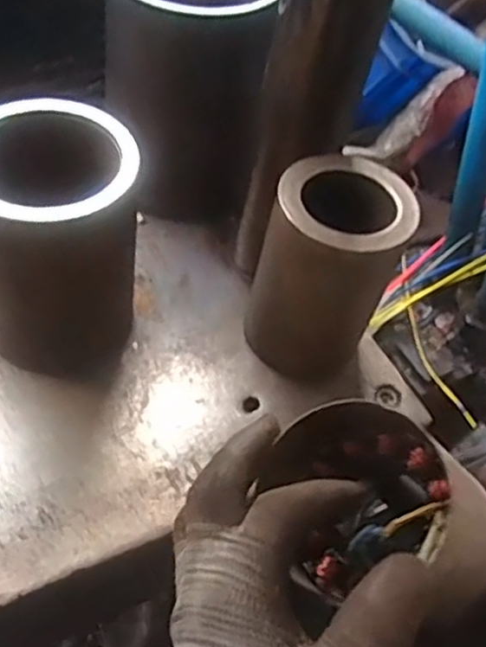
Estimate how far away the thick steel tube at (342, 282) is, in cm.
48.7
